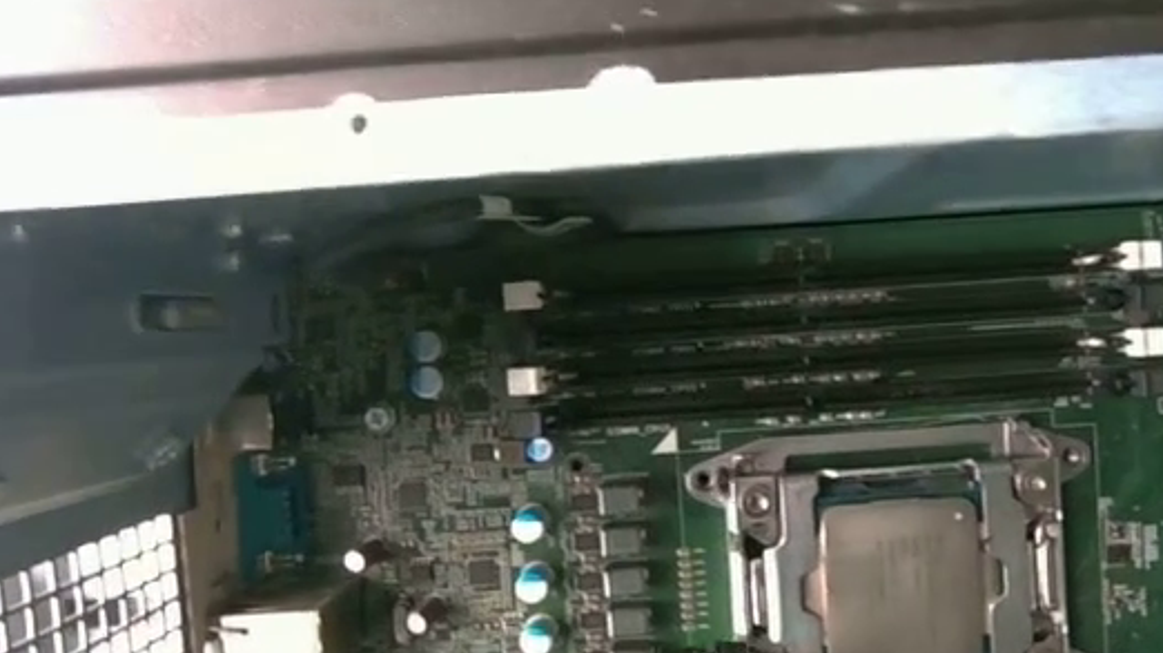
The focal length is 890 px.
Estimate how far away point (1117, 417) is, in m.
0.225
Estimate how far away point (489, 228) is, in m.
0.202
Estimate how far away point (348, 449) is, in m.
0.227
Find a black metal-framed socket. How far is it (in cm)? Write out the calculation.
Position in the image: (910, 585)
Opposite edges: (739, 587), (1063, 565)
Size in pixels = sqrt((1063 - 739)^2 + (587 - 565)^2) = 325 px
Actual size ≈ 8.1 cm
Distance from the camera = focal length * actual size / size in pixels = 890 * 8.1 / 325 = 22.2 cm
